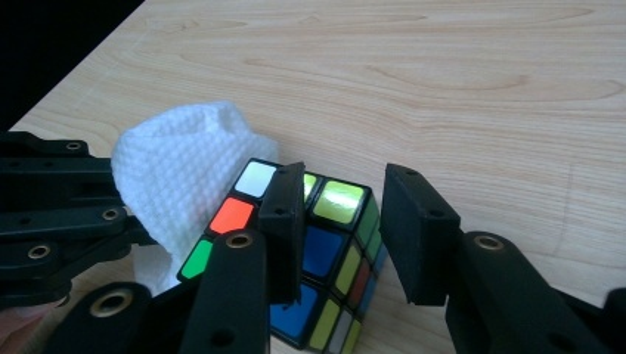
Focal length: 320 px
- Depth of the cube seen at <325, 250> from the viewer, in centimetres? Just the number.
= 9.0
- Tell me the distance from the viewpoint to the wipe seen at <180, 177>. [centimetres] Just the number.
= 12.2
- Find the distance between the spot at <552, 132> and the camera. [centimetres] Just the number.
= 16.0
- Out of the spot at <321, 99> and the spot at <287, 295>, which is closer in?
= spot at <287, 295>
